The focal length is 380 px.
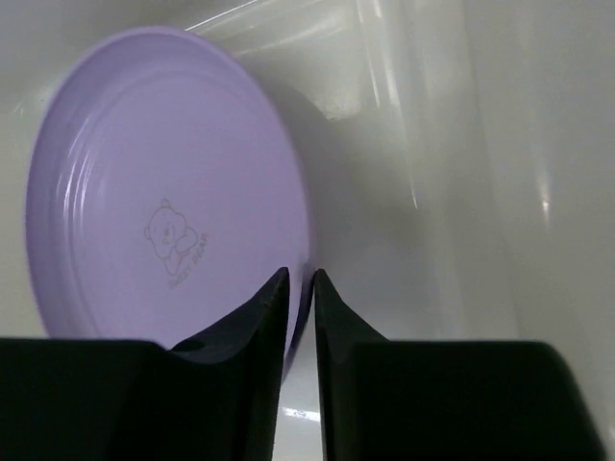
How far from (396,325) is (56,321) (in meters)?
0.196

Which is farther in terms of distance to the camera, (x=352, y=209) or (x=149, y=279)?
(x=149, y=279)

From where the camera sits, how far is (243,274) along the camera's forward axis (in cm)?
18.8

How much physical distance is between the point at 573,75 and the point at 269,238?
14.3cm

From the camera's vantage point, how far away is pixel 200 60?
175mm

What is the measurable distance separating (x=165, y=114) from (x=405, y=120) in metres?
0.119

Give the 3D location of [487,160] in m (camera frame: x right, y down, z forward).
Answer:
(0.073, -0.028, 0.160)

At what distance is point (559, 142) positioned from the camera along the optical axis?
0.495 ft

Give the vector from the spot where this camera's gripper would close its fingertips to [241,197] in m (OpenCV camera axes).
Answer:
(-0.030, -0.034, 0.033)

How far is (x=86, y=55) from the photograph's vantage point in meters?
0.184

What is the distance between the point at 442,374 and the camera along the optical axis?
0.107 ft

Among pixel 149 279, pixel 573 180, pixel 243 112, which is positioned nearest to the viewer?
pixel 573 180

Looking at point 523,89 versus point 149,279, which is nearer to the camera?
point 523,89

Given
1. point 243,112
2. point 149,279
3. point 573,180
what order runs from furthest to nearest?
point 149,279 → point 243,112 → point 573,180

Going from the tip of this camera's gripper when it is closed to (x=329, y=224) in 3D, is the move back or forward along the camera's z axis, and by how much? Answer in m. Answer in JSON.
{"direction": "forward", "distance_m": 0.035}

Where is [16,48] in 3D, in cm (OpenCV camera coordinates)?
(-15.5, -9.3, 19.3)

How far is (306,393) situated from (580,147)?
17.3 centimetres

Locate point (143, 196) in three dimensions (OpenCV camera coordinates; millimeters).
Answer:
(-94, -17, 204)

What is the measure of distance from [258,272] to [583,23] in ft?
0.555

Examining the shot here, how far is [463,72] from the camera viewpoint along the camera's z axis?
0.517ft

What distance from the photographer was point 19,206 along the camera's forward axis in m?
0.252

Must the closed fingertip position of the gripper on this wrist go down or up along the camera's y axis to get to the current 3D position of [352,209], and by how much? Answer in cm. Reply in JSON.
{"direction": "up", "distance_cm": 2.8}

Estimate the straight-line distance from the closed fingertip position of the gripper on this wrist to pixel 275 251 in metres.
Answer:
0.034

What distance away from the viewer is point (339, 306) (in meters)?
0.106

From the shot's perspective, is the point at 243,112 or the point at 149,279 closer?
the point at 243,112

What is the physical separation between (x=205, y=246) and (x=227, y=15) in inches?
4.52

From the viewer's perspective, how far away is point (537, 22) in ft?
0.483
